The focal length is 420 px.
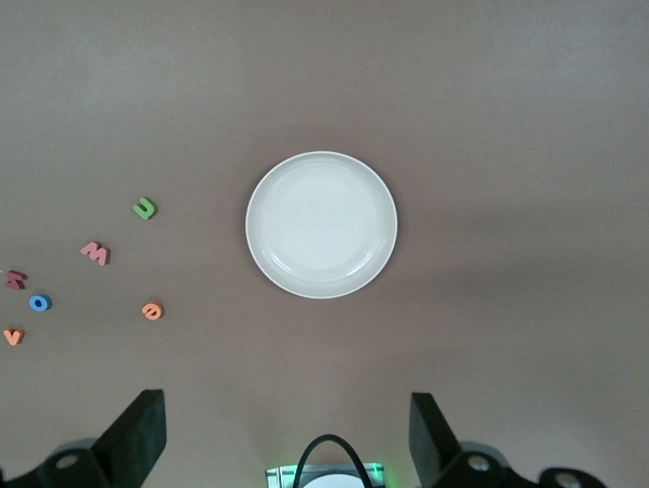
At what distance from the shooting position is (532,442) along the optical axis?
0.675 metres

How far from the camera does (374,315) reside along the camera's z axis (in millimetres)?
608

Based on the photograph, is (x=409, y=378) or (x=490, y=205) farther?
(x=409, y=378)

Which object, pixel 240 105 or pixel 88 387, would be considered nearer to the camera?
pixel 240 105

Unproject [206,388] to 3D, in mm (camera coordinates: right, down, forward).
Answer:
(-184, 224, 640)

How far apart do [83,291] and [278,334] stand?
288mm

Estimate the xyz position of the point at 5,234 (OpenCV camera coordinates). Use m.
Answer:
(-0.442, -0.013, 0.566)

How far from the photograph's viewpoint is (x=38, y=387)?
635 mm

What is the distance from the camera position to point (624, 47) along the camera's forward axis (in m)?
0.516

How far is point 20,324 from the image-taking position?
60.5 centimetres

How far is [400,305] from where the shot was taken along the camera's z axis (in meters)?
0.604

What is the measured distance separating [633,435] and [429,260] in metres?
0.465

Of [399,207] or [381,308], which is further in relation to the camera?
[381,308]

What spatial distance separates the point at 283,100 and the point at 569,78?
360 millimetres

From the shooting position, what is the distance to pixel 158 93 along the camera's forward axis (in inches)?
20.50

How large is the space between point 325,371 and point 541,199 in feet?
1.291

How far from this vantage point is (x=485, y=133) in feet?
1.773

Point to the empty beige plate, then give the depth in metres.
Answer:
(322, 223), 0.564 metres
